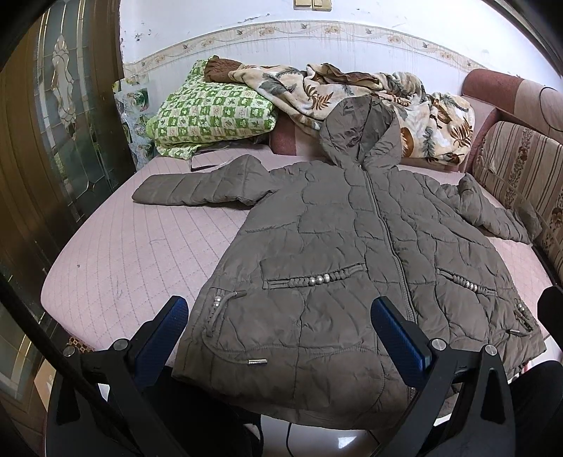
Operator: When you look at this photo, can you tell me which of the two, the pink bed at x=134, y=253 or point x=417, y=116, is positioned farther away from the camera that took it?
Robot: point x=417, y=116
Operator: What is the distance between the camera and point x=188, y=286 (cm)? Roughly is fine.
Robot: 30
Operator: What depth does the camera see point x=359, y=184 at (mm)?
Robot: 488
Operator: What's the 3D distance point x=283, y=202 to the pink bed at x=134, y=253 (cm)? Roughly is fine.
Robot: 32
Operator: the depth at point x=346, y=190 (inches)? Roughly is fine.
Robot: 18
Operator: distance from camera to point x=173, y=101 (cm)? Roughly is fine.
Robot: 68
